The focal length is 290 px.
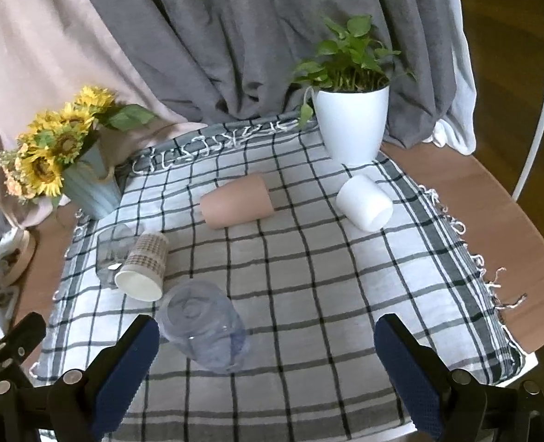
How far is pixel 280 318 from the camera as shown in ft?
1.114

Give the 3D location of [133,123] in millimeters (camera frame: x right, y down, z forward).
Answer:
(-279, -203, 510)

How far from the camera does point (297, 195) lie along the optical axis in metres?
0.491

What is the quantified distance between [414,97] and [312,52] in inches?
9.49

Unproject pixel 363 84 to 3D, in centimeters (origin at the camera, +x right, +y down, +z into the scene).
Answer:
(16.1, -24.2, 44.4)

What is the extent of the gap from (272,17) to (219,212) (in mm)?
377

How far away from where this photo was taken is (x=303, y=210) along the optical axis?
462mm

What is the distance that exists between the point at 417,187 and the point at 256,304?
1.063 feet

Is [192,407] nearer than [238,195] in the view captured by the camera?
Yes

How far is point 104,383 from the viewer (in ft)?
0.211

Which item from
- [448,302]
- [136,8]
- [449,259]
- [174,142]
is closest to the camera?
[448,302]

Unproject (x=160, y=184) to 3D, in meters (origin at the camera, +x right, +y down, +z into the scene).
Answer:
(-0.247, -0.083, 0.600)

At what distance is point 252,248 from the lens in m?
0.427

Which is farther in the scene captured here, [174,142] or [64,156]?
[174,142]

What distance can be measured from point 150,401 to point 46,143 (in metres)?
0.444

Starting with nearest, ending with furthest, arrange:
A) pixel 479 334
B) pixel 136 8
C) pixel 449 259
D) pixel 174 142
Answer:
pixel 479 334
pixel 449 259
pixel 136 8
pixel 174 142

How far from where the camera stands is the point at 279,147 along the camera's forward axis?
0.609 meters

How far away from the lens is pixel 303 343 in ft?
1.022

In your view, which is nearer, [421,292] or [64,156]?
[421,292]

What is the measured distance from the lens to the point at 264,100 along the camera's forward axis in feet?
1.892

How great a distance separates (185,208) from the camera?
52.3cm

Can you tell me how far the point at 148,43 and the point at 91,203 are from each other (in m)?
0.354

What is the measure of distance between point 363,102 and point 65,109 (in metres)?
0.550
